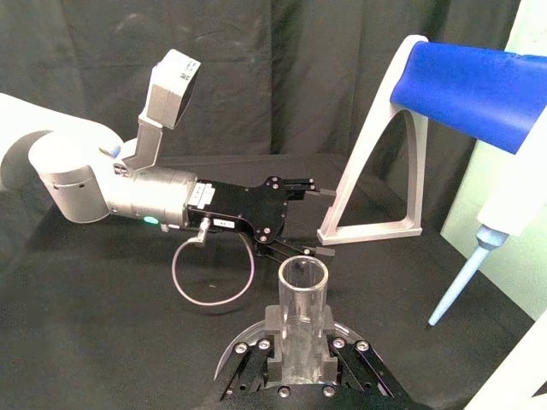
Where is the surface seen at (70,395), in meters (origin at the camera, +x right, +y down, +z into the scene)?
(-0.171, 0.160, 0.281)

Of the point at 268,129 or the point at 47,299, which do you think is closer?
the point at 47,299

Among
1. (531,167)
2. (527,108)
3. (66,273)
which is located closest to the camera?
(531,167)

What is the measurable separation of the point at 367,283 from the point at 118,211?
0.303m

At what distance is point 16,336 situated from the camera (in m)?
0.326

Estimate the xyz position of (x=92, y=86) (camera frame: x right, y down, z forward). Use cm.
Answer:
(-36.1, -23.9, 66.9)

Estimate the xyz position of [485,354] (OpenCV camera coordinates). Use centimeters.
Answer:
(21.9, 15.3, 34.2)

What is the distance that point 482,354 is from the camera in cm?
34.1

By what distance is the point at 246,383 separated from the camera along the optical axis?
0.387ft

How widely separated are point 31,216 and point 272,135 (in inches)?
24.04

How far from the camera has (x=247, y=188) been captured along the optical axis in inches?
13.93

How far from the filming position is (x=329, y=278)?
1.410ft

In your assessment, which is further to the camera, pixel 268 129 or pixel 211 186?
pixel 268 129

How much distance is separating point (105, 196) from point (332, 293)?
273 mm

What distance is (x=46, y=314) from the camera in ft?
1.148

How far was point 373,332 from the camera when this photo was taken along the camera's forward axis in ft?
1.182

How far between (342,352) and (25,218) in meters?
0.915

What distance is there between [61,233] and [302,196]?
13.79 inches

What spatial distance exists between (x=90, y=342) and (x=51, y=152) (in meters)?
0.186

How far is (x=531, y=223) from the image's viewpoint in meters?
0.688

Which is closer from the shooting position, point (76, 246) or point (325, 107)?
point (76, 246)

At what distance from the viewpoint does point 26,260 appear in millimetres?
419

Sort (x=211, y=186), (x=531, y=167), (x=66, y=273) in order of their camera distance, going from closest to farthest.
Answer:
(x=531, y=167), (x=211, y=186), (x=66, y=273)
